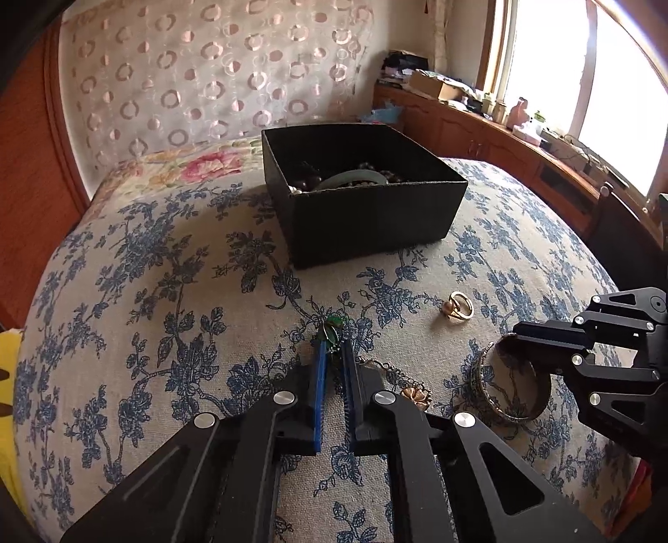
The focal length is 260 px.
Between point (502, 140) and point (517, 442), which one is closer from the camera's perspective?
point (517, 442)

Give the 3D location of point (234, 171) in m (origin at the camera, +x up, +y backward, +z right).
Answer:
(0.428, -0.858, -0.378)

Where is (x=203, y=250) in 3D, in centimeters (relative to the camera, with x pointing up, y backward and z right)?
(2.5, -17.3, -9.7)

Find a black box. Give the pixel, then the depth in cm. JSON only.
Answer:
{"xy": [376, 217], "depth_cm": 15.3}

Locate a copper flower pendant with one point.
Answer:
(415,396)

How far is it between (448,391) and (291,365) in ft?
0.277

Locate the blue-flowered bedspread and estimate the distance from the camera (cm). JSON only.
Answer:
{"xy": [166, 301], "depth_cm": 14.3}

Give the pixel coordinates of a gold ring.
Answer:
[459, 306]

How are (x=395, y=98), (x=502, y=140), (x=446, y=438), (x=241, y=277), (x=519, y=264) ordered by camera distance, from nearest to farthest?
(x=446, y=438) → (x=241, y=277) → (x=519, y=264) → (x=502, y=140) → (x=395, y=98)

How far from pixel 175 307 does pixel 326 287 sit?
0.322 feet

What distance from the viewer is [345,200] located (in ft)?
0.443

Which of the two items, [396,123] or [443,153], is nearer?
[443,153]

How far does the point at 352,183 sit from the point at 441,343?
0.148 m

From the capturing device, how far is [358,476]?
0.300 feet

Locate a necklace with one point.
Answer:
(332, 327)

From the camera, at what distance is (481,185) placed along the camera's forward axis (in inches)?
11.31

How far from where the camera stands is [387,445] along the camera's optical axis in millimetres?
65

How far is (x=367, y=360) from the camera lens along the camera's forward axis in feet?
0.427

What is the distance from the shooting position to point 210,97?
130.9 cm

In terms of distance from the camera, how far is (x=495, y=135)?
3.248 feet

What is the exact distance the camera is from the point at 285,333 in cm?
13.7

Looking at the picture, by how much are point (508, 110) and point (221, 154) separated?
165.4 cm
